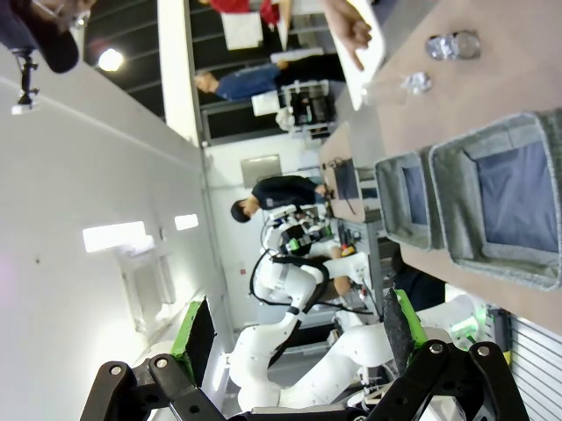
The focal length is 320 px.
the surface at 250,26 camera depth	5.78 m
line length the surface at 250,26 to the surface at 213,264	4.79 m
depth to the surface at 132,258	2.77 m
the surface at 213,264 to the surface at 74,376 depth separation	4.04 m
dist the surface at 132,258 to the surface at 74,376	1.36 m
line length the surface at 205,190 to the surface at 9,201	4.50 m
